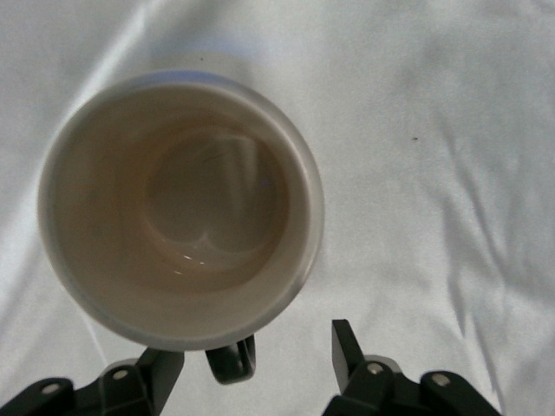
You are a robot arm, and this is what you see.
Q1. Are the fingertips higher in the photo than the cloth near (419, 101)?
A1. Nope.

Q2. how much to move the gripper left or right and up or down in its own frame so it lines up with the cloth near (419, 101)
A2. You'd move 9.6 cm right and 12.0 cm up.

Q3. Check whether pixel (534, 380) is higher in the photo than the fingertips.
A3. Nope.

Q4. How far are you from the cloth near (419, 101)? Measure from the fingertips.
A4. 16.1 cm from the fingertips.

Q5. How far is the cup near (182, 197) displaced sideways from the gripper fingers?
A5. Approximately 4.4 cm left.

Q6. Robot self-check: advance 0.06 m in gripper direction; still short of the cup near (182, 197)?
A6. nope

